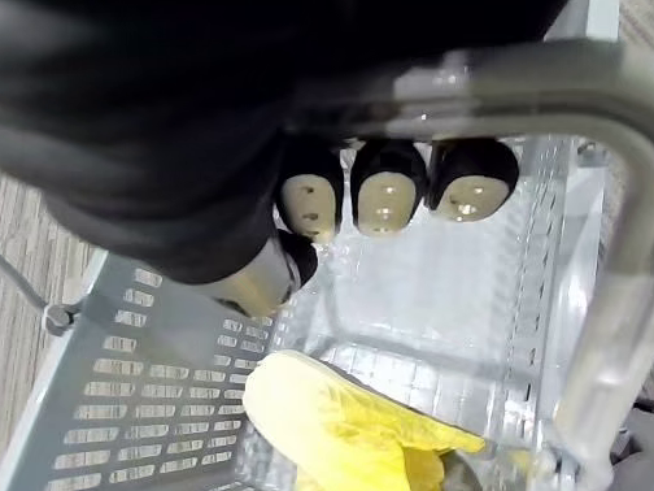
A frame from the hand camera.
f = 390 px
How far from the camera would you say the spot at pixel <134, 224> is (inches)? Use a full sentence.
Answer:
The distance between the lens and the spot at pixel <134, 224> is 2.4 inches.
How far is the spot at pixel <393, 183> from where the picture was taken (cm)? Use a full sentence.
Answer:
The camera is separated from the spot at pixel <393, 183> by 8.8 centimetres.
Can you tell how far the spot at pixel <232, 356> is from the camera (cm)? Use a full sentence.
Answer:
The spot at pixel <232, 356> is at a depth of 36.7 centimetres.
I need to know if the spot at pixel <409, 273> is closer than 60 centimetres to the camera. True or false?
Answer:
True.
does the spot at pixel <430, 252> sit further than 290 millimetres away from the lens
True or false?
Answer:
True.
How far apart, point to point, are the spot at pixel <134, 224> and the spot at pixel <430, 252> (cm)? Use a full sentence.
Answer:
The straight-line distance between the spot at pixel <134, 224> and the spot at pixel <430, 252> is 33.8 centimetres.
